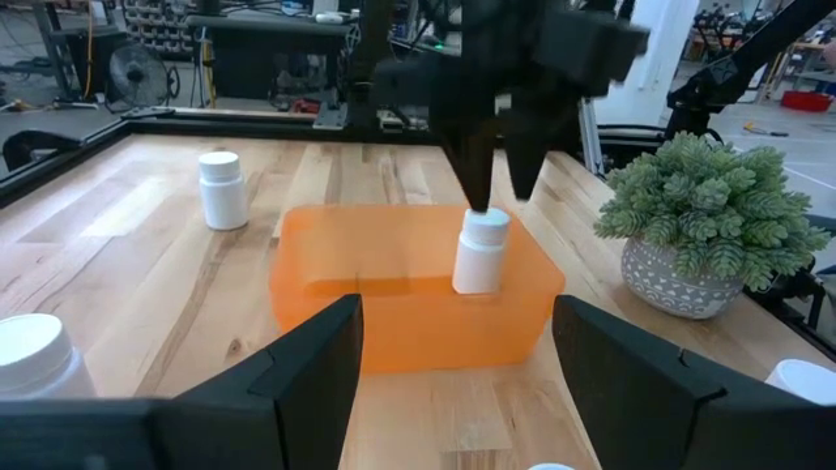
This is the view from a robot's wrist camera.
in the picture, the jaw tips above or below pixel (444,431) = above
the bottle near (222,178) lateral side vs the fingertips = left
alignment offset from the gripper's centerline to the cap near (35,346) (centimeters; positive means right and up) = (-19, -6)
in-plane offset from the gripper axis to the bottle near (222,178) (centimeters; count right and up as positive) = (-20, -3)
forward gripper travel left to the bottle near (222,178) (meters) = 0.31
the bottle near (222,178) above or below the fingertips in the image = above
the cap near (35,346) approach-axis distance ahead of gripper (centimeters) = 7
